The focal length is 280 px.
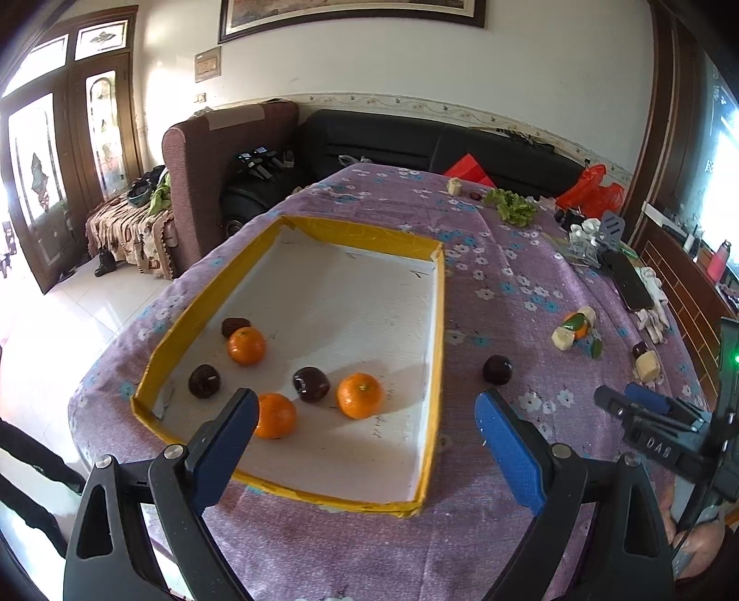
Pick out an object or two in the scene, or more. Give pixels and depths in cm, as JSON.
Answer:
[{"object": "yellow-rimmed tray", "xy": [439, 296], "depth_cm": 28.8}, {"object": "lone dark plum", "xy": [498, 369], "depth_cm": 24.0}]

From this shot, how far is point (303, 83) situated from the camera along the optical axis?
143.4cm

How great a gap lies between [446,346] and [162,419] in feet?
0.921

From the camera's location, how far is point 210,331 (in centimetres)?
25.8

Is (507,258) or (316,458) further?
(507,258)

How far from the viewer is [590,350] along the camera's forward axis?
28.4cm

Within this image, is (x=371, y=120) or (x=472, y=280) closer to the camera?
(x=472, y=280)

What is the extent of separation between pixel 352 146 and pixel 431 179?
99.7cm

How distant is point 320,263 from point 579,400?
354mm

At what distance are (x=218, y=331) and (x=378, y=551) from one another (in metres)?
0.243

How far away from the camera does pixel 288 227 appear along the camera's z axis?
1.252ft

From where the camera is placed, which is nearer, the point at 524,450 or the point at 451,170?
the point at 524,450

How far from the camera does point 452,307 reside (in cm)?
32.6

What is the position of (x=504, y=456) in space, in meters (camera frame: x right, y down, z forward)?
(0.047, 0.050, 0.081)

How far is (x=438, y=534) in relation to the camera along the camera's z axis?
14.7 centimetres

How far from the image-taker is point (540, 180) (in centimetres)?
125.4

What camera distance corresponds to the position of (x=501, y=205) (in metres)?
0.540

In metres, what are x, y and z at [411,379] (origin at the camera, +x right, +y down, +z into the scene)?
(0.039, 0.061, 0.247)
